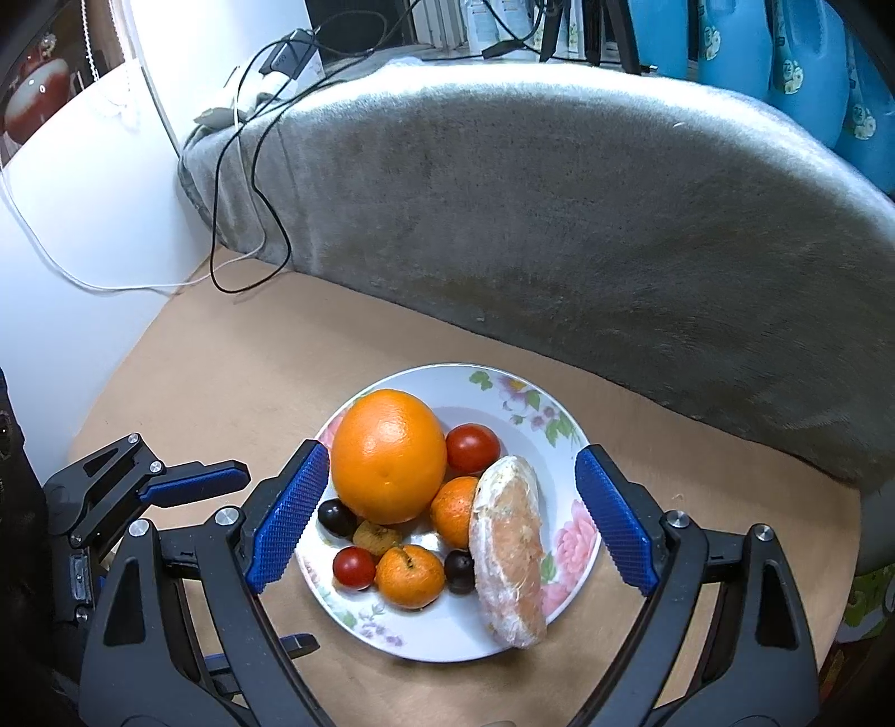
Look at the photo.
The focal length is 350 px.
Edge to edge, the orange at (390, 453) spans 6.1 cm.
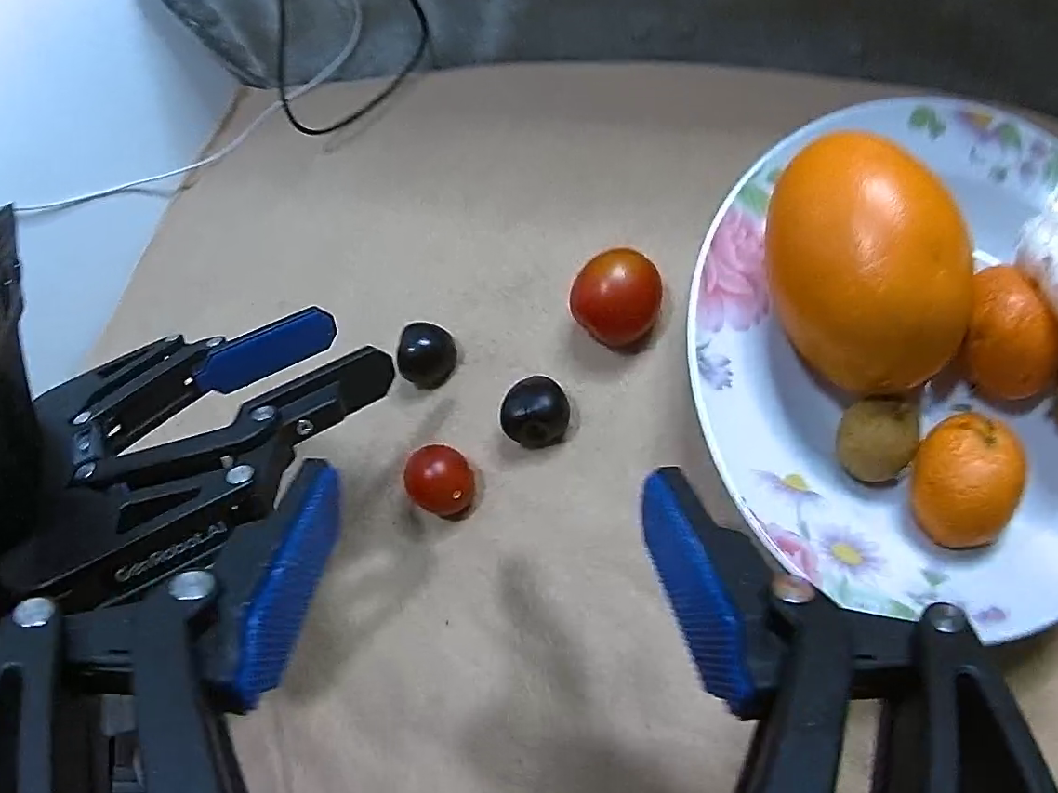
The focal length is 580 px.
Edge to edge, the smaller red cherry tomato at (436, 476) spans 2.6 cm.
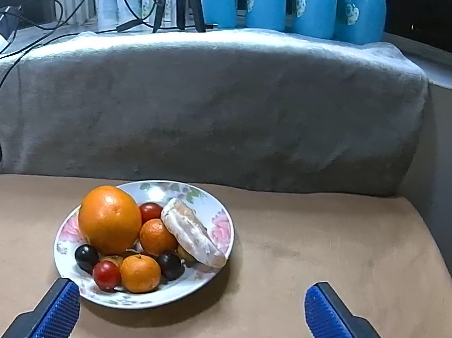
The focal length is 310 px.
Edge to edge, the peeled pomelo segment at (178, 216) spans 2.5 cm.
